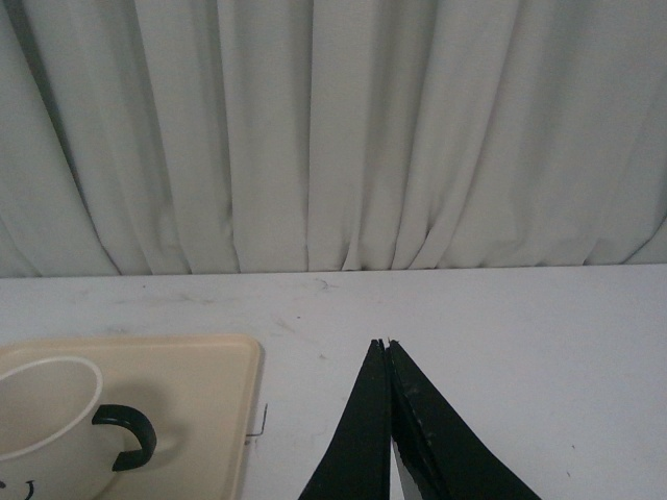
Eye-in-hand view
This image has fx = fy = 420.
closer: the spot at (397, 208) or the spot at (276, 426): The spot at (276, 426).
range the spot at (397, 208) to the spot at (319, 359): 0.229 metres.
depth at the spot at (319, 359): 0.469 metres.
